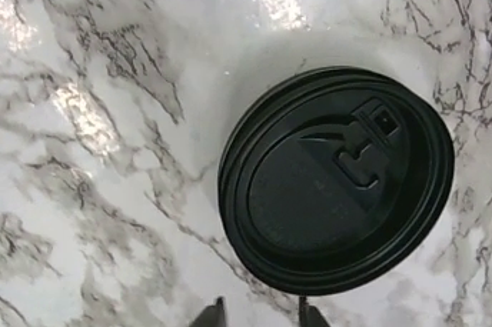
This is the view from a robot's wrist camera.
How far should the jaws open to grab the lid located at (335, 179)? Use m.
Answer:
0.090 m.
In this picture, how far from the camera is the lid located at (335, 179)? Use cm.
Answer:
22.1 cm.
